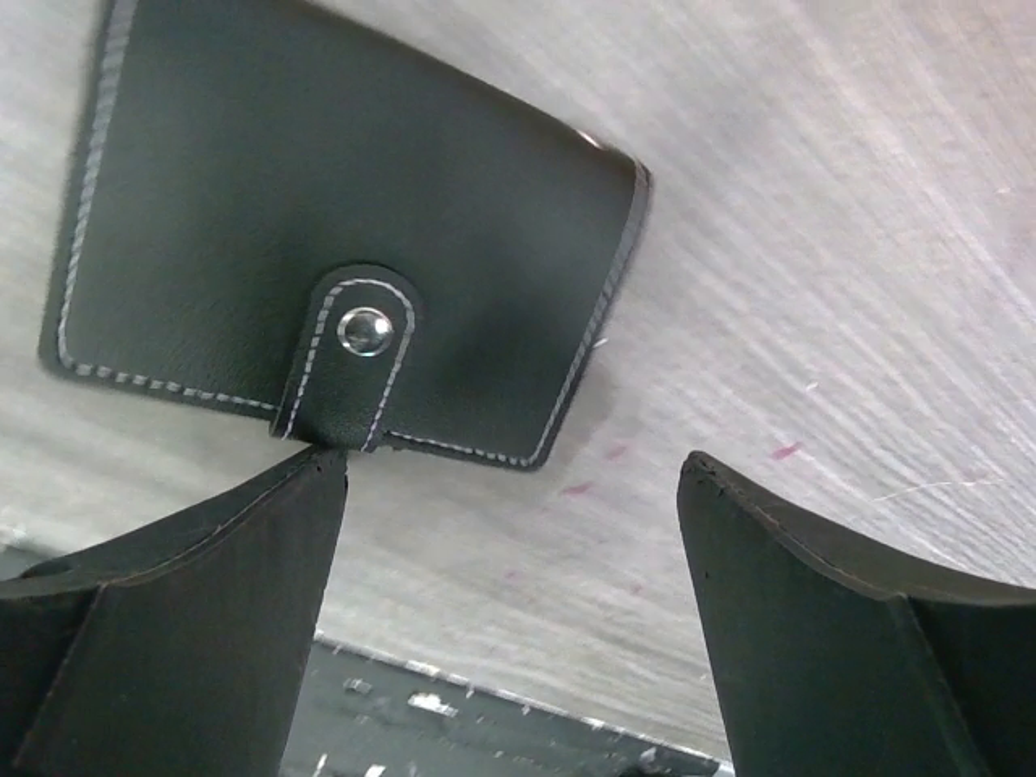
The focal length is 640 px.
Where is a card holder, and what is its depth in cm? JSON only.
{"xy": [329, 238], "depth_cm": 12.6}
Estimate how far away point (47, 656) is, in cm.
5.7
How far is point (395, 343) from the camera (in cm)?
13.6
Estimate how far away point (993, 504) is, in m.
0.246
